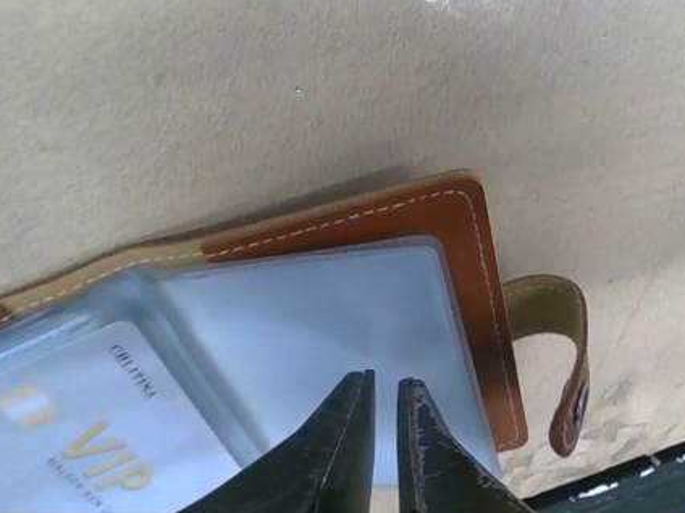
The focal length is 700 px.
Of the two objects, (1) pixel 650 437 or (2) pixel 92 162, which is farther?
(1) pixel 650 437

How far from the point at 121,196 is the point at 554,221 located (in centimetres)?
10.7

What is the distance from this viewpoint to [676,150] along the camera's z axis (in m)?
0.179

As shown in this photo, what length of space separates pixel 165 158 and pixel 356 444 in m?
0.069

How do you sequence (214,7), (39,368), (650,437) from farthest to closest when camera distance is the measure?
(650,437), (39,368), (214,7)

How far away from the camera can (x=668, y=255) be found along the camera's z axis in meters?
0.204

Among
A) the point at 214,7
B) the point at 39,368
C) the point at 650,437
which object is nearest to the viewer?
the point at 214,7

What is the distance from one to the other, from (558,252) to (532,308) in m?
0.018

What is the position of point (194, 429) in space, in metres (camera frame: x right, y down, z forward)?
(-0.035, 0.042, 0.170)

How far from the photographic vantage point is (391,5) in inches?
5.32

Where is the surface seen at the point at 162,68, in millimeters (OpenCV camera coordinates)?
(-32, -34, 131)

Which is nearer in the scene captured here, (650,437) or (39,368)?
(39,368)

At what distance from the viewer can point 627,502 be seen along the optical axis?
28.8 cm

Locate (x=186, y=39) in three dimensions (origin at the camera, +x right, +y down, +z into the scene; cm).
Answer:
(-2.7, -3.9, 12.9)

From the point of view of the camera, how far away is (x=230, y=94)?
0.137 meters

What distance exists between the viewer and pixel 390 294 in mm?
146

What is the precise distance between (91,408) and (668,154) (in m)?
0.156

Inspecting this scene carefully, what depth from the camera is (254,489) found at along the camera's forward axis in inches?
3.38

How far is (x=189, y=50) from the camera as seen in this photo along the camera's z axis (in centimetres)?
13.1

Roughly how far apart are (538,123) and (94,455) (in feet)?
0.424

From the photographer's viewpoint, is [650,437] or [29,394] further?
[650,437]

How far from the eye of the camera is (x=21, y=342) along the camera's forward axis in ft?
0.471

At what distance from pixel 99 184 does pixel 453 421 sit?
0.098m
